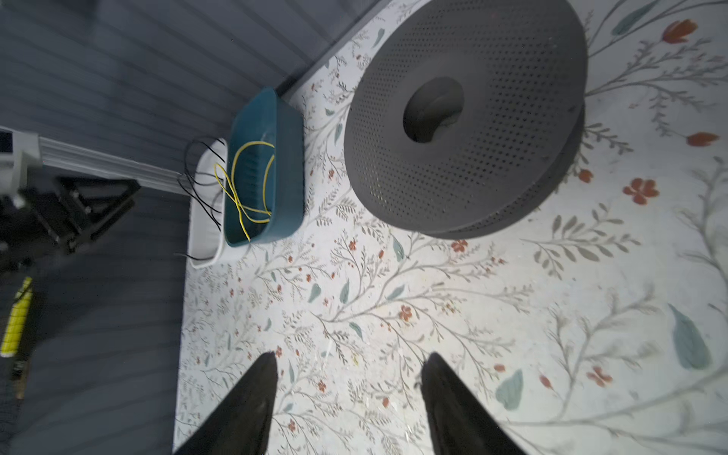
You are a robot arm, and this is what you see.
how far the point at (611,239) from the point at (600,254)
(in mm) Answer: 12
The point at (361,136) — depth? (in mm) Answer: 268
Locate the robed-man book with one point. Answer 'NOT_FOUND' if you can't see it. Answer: NOT_FOUND
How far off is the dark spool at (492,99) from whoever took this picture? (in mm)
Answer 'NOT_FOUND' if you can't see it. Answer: 187
